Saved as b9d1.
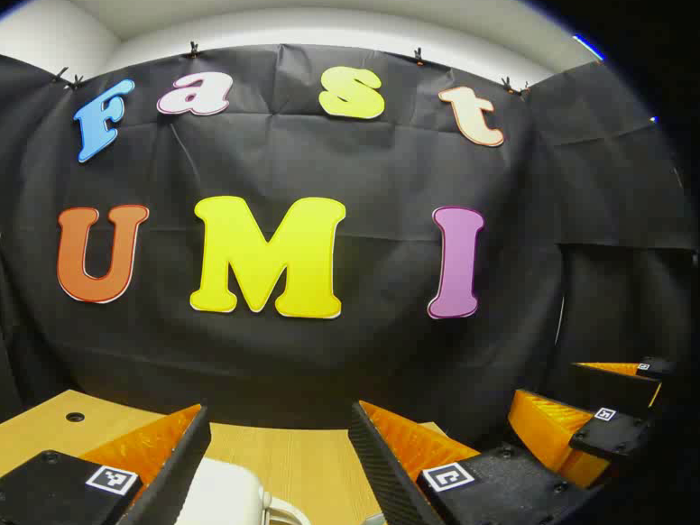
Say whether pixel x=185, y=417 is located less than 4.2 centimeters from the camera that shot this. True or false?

False.

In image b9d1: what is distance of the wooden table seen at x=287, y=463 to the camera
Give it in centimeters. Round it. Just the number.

43

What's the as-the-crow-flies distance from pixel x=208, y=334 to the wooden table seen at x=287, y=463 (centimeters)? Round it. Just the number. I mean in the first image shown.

36

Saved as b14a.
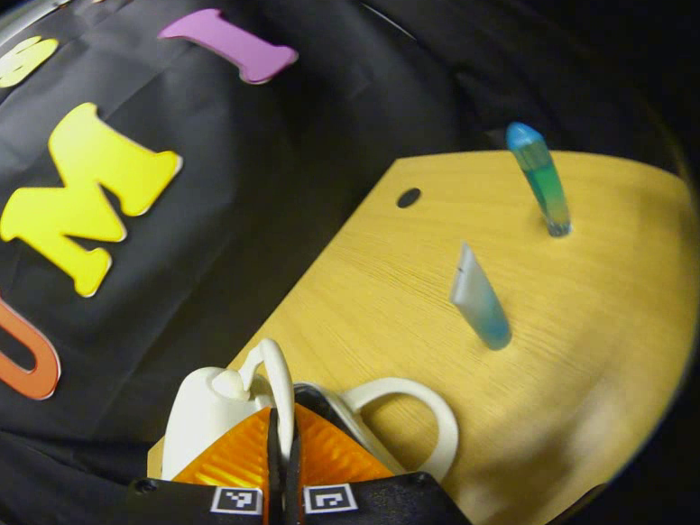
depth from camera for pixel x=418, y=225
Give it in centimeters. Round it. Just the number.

45

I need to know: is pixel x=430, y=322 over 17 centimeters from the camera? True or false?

True.

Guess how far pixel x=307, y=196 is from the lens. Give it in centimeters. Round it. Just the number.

54

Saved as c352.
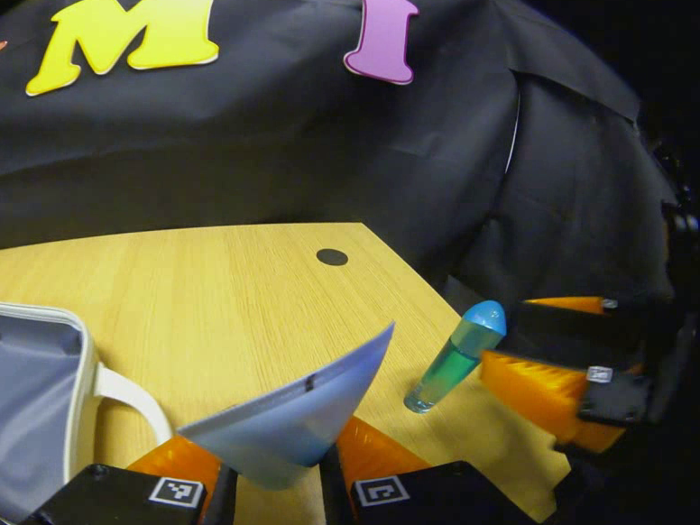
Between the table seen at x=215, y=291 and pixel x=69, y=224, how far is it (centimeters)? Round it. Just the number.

33

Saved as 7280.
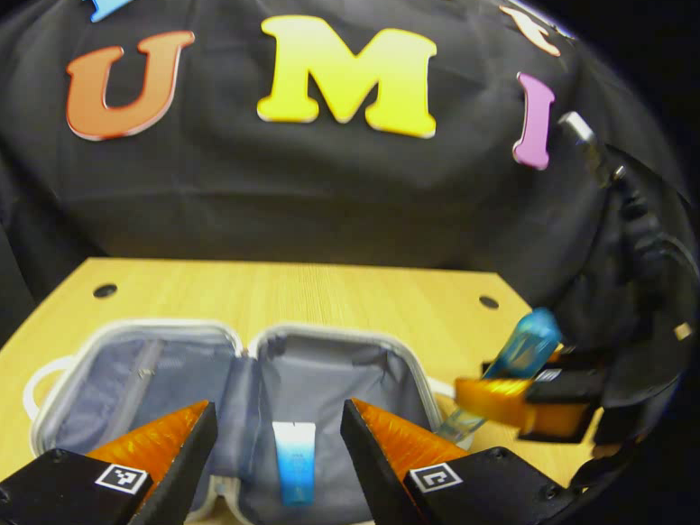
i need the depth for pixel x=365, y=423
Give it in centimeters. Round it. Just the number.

11

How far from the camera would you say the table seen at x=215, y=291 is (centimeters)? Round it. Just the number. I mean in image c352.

33

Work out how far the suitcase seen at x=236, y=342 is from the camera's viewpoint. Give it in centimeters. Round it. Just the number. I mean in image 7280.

29

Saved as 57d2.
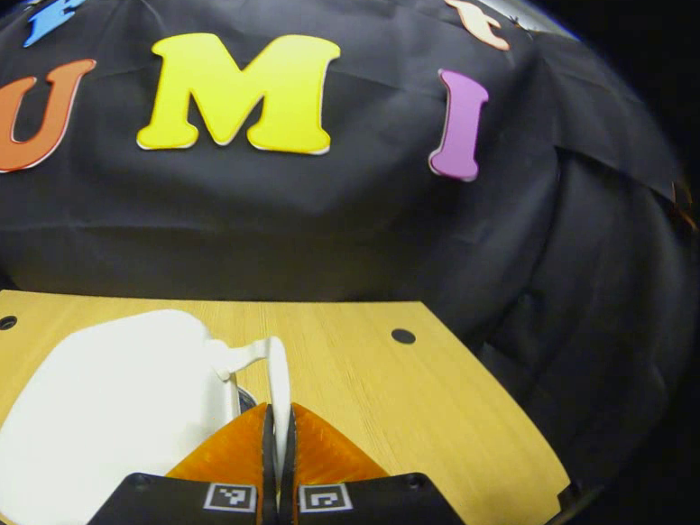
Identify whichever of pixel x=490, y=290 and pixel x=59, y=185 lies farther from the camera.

pixel x=490, y=290

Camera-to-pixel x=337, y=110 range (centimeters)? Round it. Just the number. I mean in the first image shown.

65

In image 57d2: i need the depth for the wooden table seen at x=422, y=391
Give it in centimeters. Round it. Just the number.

42

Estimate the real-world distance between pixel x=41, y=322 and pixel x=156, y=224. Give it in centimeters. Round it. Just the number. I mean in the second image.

37

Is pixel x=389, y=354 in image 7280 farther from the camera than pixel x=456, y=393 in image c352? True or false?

True.

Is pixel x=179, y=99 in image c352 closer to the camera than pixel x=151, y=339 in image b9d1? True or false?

True.

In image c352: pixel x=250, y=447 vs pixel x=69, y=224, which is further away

pixel x=69, y=224

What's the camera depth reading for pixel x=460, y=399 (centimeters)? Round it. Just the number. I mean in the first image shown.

67

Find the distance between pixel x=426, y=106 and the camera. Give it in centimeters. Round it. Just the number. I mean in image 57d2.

50

